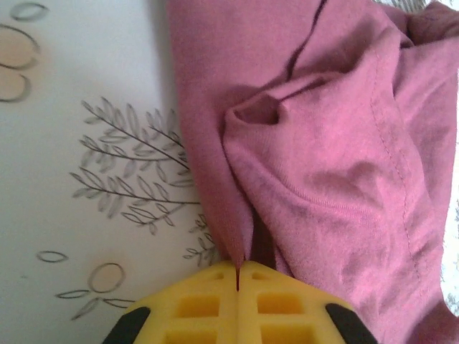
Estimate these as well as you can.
Compute the x-y correction (end-effector frame, no approach) needed to point the gripper at the maroon cloth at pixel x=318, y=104.
(1) 2.8 cm left, 5.1 cm down
(2) 2.8 cm right, 5.1 cm up
(3) 2.8 cm left, 5.1 cm up
(4) 2.8 cm right, 5.1 cm down
2
If I'm looking through this camera, how far away is the maroon cloth?
(1) 26.3 cm
(2) 9.7 cm
(3) 16.0 cm
2
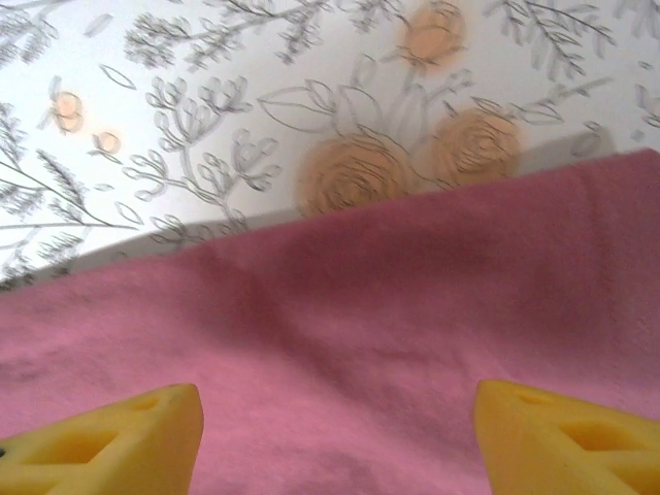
If I'm looking through this camera, how far away is the maroon cloth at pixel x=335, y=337?
(1) 18.8 cm
(2) 13.0 cm
2
